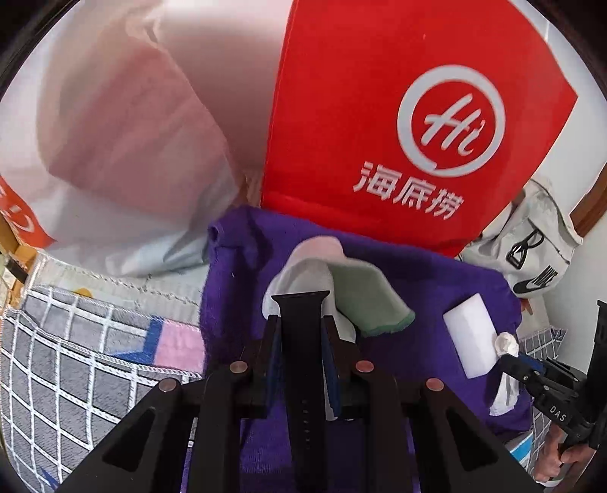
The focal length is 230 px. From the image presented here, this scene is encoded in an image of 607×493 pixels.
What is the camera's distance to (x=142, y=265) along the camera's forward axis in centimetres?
14.1

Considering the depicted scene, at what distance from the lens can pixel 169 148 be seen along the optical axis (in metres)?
0.100

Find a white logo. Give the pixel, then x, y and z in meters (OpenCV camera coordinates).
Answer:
(410,114), at (0.065, -0.089, 0.106)

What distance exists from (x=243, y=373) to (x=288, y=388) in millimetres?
42

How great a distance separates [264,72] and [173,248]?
0.184 meters

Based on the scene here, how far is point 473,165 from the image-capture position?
0.125 metres

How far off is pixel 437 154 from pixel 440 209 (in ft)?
0.186

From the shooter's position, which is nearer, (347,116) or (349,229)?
(347,116)

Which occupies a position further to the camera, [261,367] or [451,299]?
[451,299]

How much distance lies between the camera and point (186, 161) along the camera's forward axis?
0.116m

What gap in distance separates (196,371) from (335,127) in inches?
7.34

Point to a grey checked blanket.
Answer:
(76, 360)

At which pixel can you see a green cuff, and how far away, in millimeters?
[364, 300], 132 millimeters

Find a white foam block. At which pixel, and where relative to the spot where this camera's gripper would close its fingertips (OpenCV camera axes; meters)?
[470,338], offset (0.169, 0.038, 0.045)

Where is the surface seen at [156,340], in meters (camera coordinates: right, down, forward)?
(-0.107, 0.057, 0.144)

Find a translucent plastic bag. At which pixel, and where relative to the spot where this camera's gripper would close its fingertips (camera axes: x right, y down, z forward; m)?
(125, 152), offset (-0.079, -0.086, -0.055)

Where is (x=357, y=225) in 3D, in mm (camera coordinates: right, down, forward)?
(49, -33, 192)

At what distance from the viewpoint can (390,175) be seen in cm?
14.7

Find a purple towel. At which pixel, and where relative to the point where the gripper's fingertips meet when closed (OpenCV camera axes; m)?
(436, 288), offset (0.148, -0.008, 0.090)

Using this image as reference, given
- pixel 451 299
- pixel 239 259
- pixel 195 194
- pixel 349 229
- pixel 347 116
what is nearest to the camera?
pixel 347 116

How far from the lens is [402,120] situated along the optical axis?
4.36 inches

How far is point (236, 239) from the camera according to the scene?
15.7 cm

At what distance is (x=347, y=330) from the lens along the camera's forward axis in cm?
14.0
